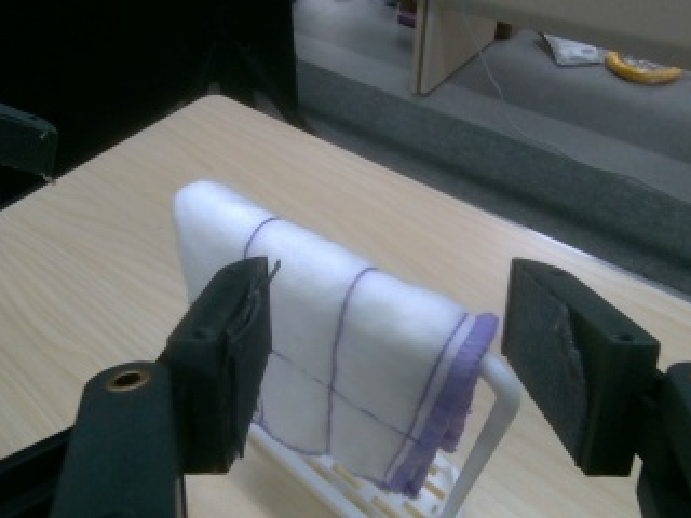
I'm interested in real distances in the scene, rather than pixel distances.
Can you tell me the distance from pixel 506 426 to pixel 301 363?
0.270 ft

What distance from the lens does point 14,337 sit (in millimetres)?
383

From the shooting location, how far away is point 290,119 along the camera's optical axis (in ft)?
5.113

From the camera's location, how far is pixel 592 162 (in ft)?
4.752

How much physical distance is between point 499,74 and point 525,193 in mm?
673

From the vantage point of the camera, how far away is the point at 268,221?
178 millimetres

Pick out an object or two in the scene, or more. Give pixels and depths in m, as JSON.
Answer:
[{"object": "cloth", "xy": [342, 346], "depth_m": 0.167}]

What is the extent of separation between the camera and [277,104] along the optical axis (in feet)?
5.069

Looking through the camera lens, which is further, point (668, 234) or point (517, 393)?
point (668, 234)

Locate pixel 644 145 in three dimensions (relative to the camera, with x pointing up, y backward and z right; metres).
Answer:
(0.363, -1.495, 0.957)

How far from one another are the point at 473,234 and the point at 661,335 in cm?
16.9

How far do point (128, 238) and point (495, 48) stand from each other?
1.898 meters

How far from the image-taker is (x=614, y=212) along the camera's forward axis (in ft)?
4.304

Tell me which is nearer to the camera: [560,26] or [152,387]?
[152,387]

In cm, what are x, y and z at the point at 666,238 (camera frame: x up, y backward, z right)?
(5.5, -124.3, 85.3)

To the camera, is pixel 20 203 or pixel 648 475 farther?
pixel 20 203

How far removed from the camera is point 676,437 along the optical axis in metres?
0.060

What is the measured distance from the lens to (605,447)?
7.3cm
